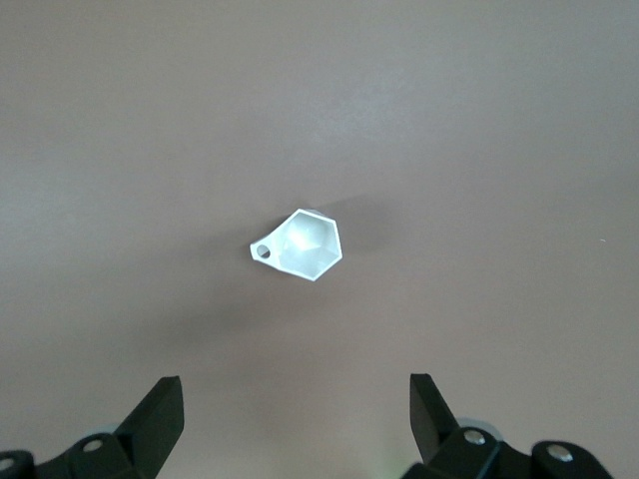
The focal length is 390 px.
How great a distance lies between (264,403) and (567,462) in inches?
22.29

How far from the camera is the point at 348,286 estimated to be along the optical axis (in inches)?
22.20

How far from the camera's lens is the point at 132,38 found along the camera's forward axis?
0.493 metres

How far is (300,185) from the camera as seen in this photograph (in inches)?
21.01

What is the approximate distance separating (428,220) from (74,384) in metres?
0.589

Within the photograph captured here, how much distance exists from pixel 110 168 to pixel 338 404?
482 mm

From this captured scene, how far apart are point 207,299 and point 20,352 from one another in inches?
11.74

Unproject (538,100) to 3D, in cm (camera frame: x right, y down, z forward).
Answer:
(29.1, -18.9, 51.4)

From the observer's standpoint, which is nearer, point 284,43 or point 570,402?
point 284,43

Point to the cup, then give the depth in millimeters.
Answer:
(304,246), 523 millimeters

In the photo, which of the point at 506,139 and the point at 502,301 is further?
the point at 502,301

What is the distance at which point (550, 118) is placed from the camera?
519 mm

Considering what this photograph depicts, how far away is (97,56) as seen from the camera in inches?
19.54

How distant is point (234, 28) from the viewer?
492 millimetres

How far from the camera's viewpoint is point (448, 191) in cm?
53.8

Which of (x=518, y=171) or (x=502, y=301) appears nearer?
(x=518, y=171)

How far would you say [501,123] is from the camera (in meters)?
0.520

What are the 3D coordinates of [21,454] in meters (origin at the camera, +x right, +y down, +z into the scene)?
(-0.078, 0.055, 0.099)
